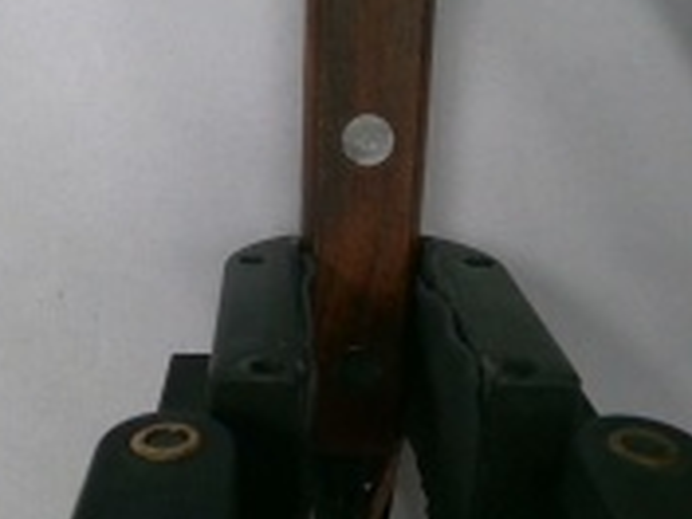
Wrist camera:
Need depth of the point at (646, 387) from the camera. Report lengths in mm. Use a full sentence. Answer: From the lens, the point at (646, 387) is about 112 millimetres away.
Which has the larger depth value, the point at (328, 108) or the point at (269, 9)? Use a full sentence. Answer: Depth comparison of the point at (328, 108) and the point at (269, 9): the farther is the point at (269, 9).
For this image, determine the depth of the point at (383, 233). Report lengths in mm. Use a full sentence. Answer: The camera sees the point at (383, 233) at a depth of 81 millimetres.
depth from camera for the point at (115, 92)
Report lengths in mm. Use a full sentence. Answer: The camera is separated from the point at (115, 92) by 104 millimetres.
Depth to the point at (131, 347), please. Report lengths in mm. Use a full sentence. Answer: The point at (131, 347) sits 107 millimetres from the camera.
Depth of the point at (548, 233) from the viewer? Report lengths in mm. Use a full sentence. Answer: The depth at the point at (548, 233) is 109 millimetres.
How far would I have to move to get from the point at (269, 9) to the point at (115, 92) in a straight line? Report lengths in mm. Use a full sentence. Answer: From the point at (269, 9) to the point at (115, 92) it is 22 millimetres.
